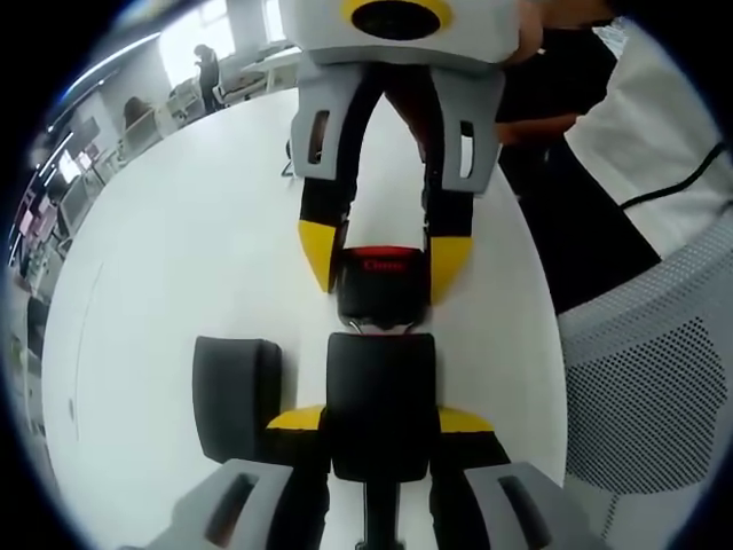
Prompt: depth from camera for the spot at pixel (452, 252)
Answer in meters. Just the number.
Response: 0.116

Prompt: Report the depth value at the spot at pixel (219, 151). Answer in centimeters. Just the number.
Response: 23.4

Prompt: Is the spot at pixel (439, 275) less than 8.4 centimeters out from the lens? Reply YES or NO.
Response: NO

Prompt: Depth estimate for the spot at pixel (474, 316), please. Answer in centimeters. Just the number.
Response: 14.2

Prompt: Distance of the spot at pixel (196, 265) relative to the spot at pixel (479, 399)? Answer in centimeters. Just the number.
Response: 22.5

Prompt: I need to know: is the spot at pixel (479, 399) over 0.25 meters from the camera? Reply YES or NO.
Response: NO

